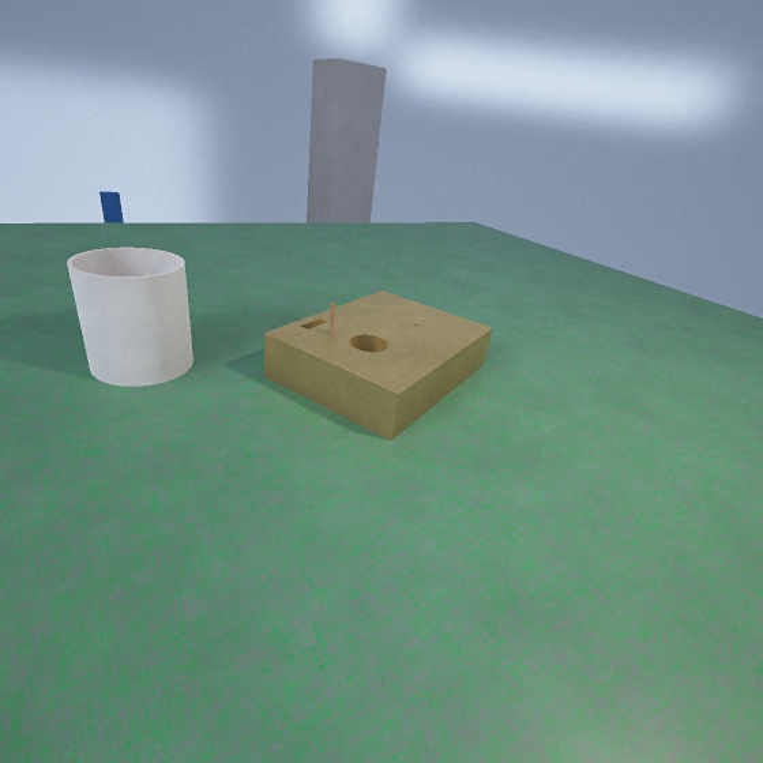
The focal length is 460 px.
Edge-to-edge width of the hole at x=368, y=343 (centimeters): 3.9
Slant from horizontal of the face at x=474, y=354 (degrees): 90
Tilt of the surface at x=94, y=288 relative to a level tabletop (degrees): 90
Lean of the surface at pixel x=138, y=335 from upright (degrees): 0
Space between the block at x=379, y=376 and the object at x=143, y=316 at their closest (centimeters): 7.4
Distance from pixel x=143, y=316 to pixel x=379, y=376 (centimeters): 20.8
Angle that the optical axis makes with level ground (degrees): 29
